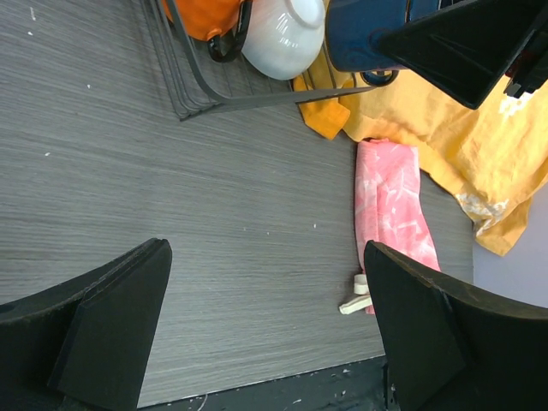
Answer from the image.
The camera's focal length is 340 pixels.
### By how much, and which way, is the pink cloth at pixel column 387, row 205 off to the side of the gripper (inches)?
Maybe 6.8 in right.

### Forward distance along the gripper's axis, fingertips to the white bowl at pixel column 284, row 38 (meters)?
Roughly 0.287 m ahead of the tips.

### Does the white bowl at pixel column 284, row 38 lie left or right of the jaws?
right

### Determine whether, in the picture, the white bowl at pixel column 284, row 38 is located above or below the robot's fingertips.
The white bowl at pixel column 284, row 38 appears above the robot's fingertips in the picture.

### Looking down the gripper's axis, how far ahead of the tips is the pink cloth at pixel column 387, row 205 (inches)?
Around 9.4 in forward.

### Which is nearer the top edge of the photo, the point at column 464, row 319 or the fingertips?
The fingertips are nearer the top of the photo than the point at column 464, row 319.

